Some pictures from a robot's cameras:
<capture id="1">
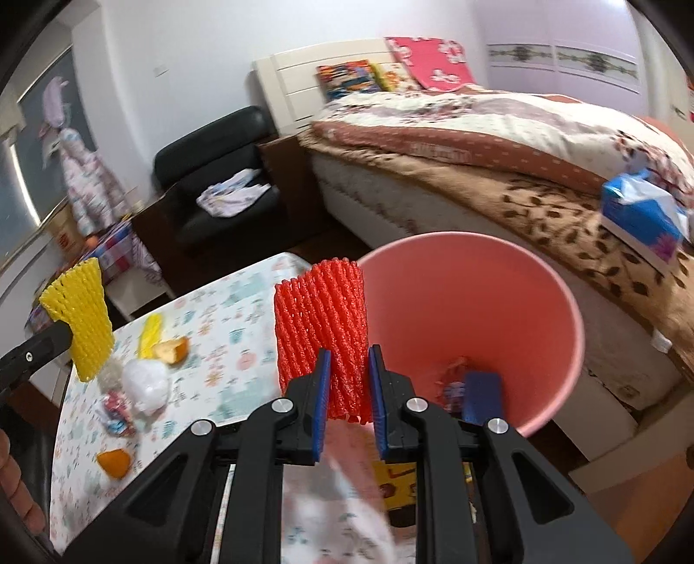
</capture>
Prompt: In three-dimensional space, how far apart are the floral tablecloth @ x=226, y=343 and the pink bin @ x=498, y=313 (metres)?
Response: approx 0.320 meters

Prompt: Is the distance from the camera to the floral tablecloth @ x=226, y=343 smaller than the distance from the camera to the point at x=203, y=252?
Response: yes

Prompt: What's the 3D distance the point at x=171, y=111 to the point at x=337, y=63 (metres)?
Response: Estimated: 1.190 meters.

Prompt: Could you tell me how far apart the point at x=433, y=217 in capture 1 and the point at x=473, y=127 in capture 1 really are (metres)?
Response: Roughly 0.226 meters in a straight line.

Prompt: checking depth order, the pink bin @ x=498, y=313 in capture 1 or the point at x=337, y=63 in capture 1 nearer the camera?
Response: The pink bin @ x=498, y=313 in capture 1 is nearer the lens.

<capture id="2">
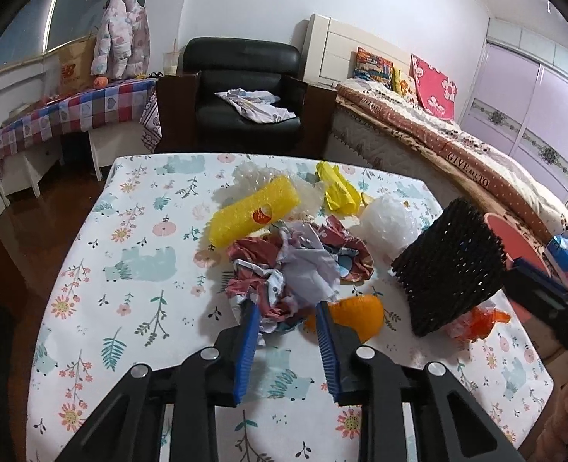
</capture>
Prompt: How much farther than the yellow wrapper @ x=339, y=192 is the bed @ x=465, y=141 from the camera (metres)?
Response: 0.452 meters, approximately.

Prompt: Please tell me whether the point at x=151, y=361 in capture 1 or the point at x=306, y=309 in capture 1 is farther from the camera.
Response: I think the point at x=151, y=361 in capture 1.

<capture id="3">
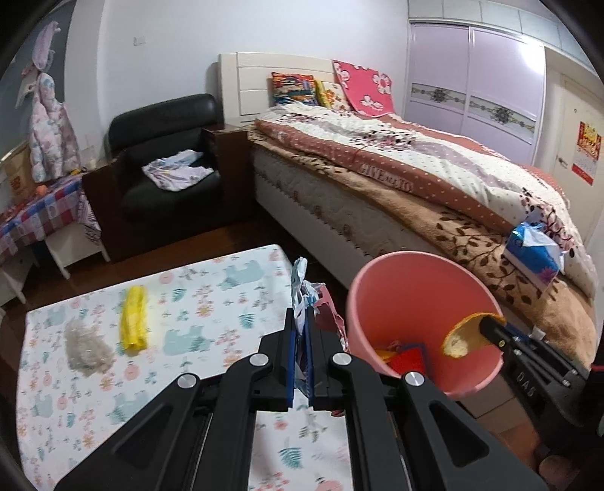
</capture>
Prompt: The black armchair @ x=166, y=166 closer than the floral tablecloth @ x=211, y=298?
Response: no

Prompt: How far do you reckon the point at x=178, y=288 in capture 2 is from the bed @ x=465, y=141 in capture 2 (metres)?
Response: About 1.088 meters, straight-line.

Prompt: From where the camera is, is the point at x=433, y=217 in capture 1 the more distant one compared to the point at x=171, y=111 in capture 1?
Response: no

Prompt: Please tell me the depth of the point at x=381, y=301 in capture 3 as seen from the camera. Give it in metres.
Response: The depth is 0.346 meters.

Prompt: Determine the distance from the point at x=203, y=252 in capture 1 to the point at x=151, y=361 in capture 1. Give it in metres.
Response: It comes to 1.070 meters.

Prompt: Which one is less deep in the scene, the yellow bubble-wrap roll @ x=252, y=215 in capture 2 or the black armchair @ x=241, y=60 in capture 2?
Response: Pretty sure it's the yellow bubble-wrap roll.

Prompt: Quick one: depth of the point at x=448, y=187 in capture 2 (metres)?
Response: It's about 0.649 meters away.

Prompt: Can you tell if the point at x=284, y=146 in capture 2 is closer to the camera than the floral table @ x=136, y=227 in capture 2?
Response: no

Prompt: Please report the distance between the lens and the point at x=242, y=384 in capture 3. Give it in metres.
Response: Somewhere near 0.064 meters.

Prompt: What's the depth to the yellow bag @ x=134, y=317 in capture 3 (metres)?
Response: About 0.231 meters from the camera.

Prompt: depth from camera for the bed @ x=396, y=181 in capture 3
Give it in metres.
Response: It's about 0.560 meters away.

